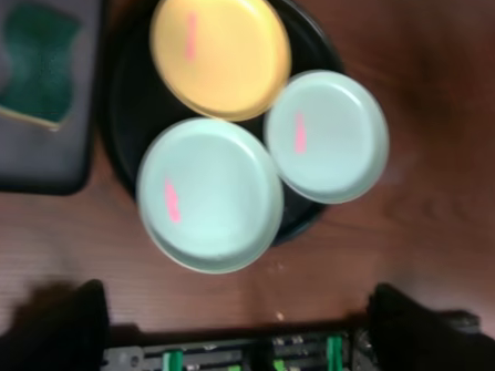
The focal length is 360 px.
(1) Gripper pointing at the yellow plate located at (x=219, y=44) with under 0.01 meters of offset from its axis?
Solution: no
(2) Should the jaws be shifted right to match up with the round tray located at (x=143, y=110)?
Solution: no
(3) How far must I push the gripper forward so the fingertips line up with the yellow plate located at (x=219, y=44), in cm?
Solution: approx. 42.8 centimeters
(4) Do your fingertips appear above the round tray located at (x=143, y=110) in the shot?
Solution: no
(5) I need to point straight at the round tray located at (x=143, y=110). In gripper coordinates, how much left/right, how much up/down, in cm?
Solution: 11.5 centimeters left and 5.2 centimeters down
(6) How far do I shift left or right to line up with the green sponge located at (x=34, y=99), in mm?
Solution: 206 millimeters left
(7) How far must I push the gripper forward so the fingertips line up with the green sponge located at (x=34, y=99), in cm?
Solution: approx. 28.5 centimeters
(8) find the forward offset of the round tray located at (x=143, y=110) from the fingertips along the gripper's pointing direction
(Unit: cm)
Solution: approx. 35.0 centimeters
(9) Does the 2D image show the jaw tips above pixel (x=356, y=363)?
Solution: yes
